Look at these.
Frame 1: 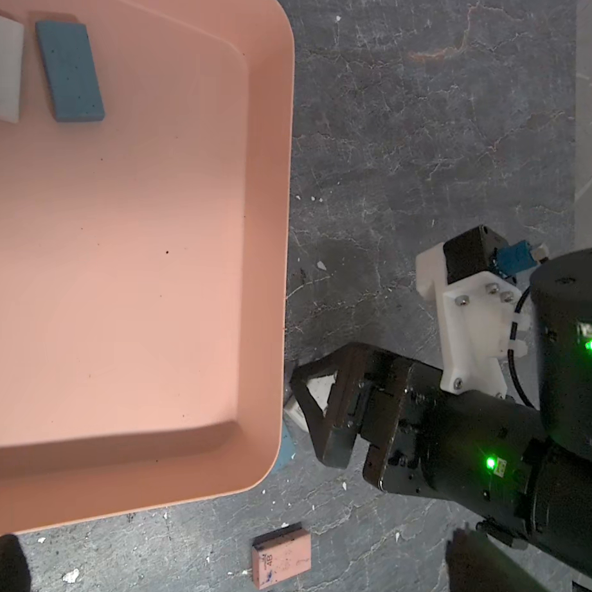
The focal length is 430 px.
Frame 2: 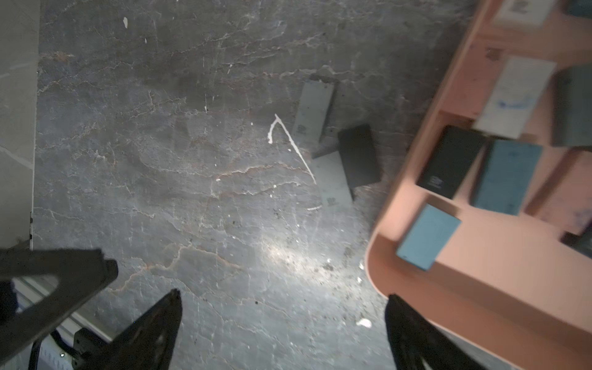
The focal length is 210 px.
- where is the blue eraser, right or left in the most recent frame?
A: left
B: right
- B
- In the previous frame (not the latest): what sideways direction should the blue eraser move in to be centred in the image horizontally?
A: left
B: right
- B
